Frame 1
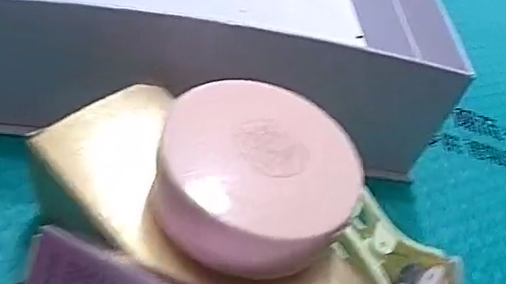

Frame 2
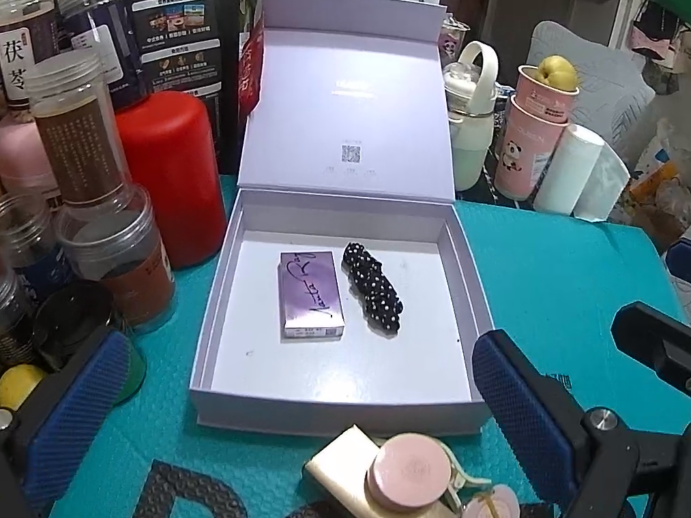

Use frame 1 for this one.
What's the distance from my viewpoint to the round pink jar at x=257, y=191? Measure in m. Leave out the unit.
0.119
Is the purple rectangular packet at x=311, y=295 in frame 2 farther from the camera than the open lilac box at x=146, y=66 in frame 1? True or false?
True.
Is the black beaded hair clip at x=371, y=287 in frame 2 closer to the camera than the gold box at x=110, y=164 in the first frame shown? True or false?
False.
